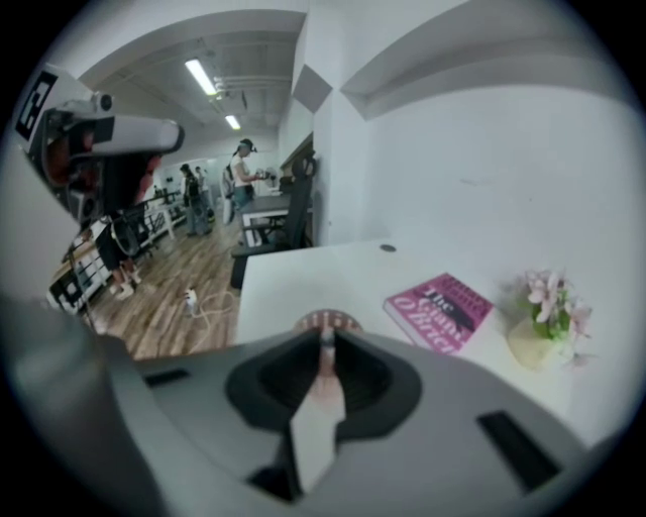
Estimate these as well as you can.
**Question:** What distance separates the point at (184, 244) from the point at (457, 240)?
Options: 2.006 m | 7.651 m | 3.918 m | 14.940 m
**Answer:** 3.918 m

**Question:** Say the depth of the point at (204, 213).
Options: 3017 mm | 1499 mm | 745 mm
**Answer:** 3017 mm

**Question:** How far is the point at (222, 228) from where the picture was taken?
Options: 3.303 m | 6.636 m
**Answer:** 3.303 m

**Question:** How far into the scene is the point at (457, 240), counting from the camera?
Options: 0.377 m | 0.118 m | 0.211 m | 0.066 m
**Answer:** 0.377 m

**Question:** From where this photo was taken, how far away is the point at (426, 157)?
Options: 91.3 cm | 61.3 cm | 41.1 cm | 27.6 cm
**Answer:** 41.1 cm

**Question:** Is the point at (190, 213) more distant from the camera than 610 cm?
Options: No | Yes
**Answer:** No

